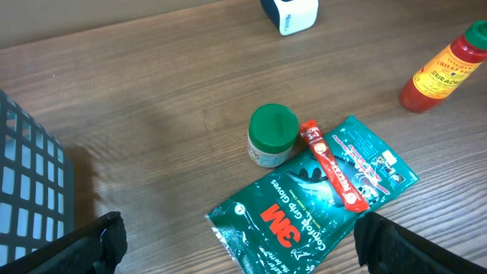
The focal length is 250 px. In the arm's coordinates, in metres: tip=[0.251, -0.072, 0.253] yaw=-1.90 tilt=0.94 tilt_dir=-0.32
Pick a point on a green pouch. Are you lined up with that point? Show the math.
Green pouch: at (283, 244)
Going straight down, the gripper lands at: (244, 253)
Error right in the picture ≈ 0.050 m
Error up in the picture ≈ 0.011 m
Picture right, in the arm's axes = (cos(yaw), sin(yaw)) = (cos(-1.90), sin(-1.90)) = (-0.323, -0.946)
Picture up, in the arm's axes = (-sin(yaw), cos(yaw)) = (0.946, -0.323)
Move = error right * picture right + error up * picture up = 0.050 * (-0.323, -0.946) + 0.011 * (0.946, -0.323) = (-0.006, -0.051) m
Goal = tip + move = (0.251, -0.072) + (-0.006, -0.051) = (0.245, -0.123) m
Length of the move = sqrt((-0.006)^2 + (-0.051)^2) = 0.051 m
Lined up (within 0.02 m)? 0.051 >= 0.02, so no
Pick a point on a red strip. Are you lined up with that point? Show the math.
Red strip: at (355, 204)
Going straight down, the gripper lands at: (244, 253)
Error right in the picture ≈ 0.154 m
Error up in the picture ≈ 0.063 m
Picture right, in the arm's axes = (cos(yaw), sin(yaw)) = (cos(-1.90), sin(-1.90)) = (-0.323, -0.946)
Picture up, in the arm's axes = (-sin(yaw), cos(yaw)) = (0.946, -0.323)
Move = error right * picture right + error up * picture up = 0.154 * (-0.323, -0.946) + 0.063 * (0.946, -0.323) = (0.010, -0.166) m
Goal = tip + move = (0.251, -0.072) + (0.010, -0.166) = (0.261, -0.238) m
Length of the move = sqrt(0.010^2 + (-0.166)^2) = 0.166 m
Lined up (within 0.02 m)? 0.166 >= 0.02, so no
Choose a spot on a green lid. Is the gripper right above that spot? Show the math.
Green lid: at (275, 125)
Going straight down, the gripper lands at: (244, 253)
Error right in the picture ≈ 0.039 m
Error up in the picture ≈ 0.151 m
Picture right, in the arm's axes = (cos(yaw), sin(yaw)) = (cos(-1.90), sin(-1.90)) = (-0.323, -0.946)
Picture up, in the arm's axes = (-sin(yaw), cos(yaw)) = (0.946, -0.323)
Move = error right * picture right + error up * picture up = 0.039 * (-0.323, -0.946) + 0.151 * (0.946, -0.323) = (0.130, -0.086) m
Goal = tip + move = (0.251, -0.072) + (0.130, -0.086) = (0.381, -0.158) m
Length of the move = sqrt(0.130^2 + (-0.086)^2) = 0.156 m
Lined up (within 0.02 m)? 0.156 >= 0.02, so no
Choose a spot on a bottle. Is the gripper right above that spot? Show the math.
Bottle: at (440, 76)
Going straight down, the gripper lands at: (244, 253)
Error right in the picture ≈ 0.287 m
Error up in the picture ≈ 0.236 m
Picture right, in the arm's axes = (cos(yaw), sin(yaw)) = (cos(-1.90), sin(-1.90)) = (-0.323, -0.946)
Picture up, in the arm's axes = (-sin(yaw), cos(yaw)) = (0.946, -0.323)
Move = error right * picture right + error up * picture up = 0.287 * (-0.323, -0.946) + 0.236 * (0.946, -0.323) = (0.131, -0.348) m
Goal = tip + move = (0.251, -0.072) + (0.131, -0.348) = (0.382, -0.420) m
Length of the move = sqrt(0.131^2 + (-0.348)^2) = 0.372 m
Lined up (within 0.02 m)? 0.372 >= 0.02, so no
